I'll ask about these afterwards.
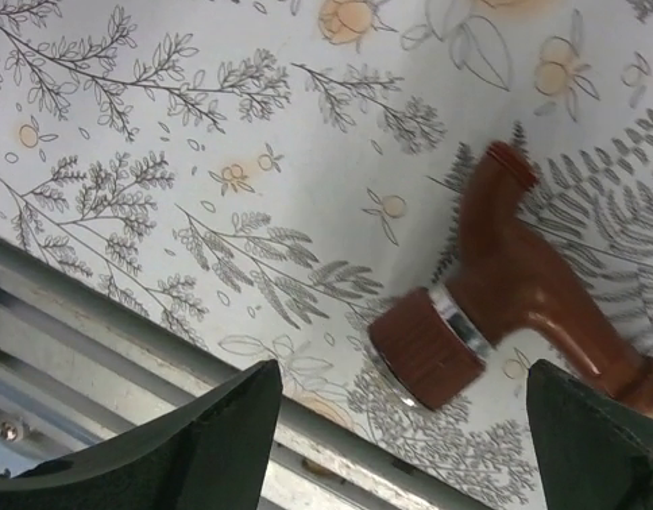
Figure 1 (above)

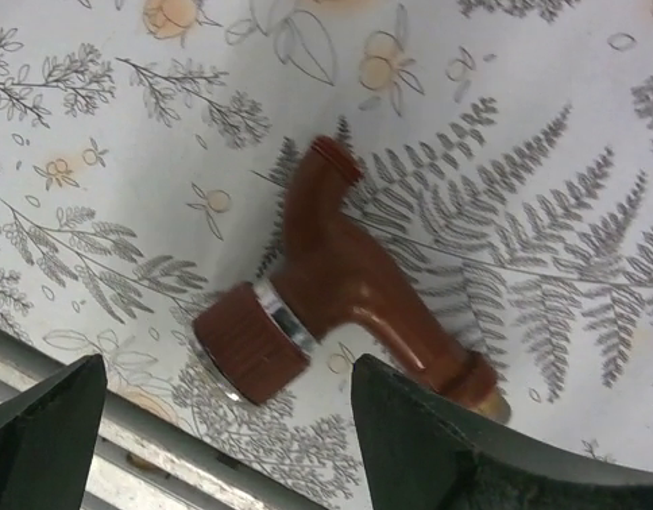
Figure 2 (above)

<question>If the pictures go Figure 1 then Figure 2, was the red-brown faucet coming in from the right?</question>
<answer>yes</answer>
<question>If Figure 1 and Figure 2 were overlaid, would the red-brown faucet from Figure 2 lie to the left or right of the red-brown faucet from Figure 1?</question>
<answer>left</answer>
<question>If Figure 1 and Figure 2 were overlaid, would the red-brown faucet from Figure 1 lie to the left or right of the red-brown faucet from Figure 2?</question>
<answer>right</answer>
